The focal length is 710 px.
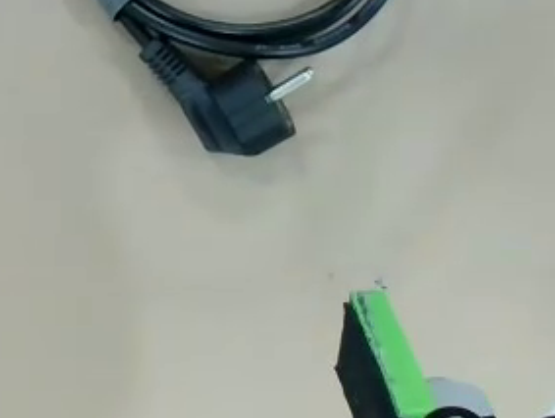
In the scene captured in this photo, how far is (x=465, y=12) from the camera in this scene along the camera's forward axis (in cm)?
33.3

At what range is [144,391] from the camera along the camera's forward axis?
307 millimetres

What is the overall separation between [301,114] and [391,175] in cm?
5.2

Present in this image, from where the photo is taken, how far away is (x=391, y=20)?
1.060 ft

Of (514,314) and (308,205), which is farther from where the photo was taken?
(514,314)

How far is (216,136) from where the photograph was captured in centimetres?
29.0

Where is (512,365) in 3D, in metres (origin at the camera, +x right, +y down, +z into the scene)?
(0.124, 0.083, 0.353)

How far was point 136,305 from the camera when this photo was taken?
0.303 m

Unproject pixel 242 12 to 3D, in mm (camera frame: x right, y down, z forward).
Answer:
(-14, -86, 305)

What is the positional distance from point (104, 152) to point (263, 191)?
72 millimetres

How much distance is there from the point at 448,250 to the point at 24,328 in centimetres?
19.9

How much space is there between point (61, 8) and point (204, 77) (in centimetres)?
7.0

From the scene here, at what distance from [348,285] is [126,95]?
132 mm

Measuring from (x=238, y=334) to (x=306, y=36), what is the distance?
0.135 meters

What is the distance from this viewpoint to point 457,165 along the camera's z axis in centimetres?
33.6

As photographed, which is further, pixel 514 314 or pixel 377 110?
pixel 514 314

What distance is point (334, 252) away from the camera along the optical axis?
324mm

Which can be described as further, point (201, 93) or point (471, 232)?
point (471, 232)

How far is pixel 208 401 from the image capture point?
0.315m

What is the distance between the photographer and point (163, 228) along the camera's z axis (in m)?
0.304

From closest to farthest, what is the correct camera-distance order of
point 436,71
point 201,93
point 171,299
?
1. point 201,93
2. point 171,299
3. point 436,71

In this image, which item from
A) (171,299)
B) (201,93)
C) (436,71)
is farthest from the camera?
(436,71)

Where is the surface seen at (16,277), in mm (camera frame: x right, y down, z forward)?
(-111, 31, 290)
